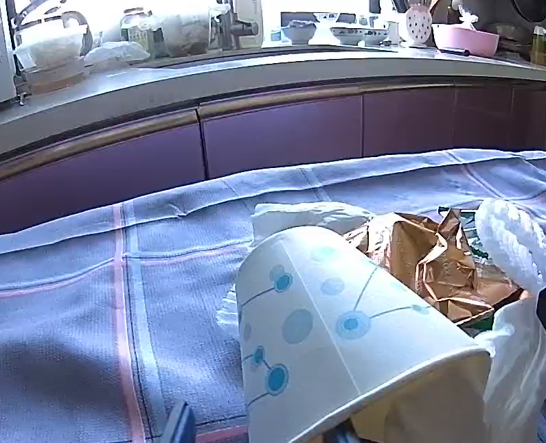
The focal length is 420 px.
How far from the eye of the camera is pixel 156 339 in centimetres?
18.1

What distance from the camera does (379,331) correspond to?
10.0 cm

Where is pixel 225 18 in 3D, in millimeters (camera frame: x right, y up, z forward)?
(-115, 533, 1008)

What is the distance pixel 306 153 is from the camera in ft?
2.33

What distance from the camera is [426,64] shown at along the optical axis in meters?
0.82

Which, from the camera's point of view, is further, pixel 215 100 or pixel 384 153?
pixel 384 153

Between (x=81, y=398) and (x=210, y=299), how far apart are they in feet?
0.27

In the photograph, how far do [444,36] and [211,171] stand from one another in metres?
1.05

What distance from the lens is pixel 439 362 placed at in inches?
3.36

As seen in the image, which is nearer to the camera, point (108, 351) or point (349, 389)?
point (349, 389)

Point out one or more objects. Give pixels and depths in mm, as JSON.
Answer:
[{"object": "checked tablecloth", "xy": [12, 354], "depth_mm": 163}, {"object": "counter", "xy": [183, 87], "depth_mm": 567}]

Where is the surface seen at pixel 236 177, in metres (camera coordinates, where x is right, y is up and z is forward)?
(-0.029, 0.036, 0.338)

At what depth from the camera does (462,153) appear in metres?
0.40

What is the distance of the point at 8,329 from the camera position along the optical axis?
0.605 ft

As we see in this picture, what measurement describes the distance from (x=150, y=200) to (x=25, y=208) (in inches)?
11.10

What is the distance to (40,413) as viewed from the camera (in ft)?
0.45

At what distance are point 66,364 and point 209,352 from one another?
0.07 metres

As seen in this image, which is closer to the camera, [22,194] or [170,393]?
[170,393]
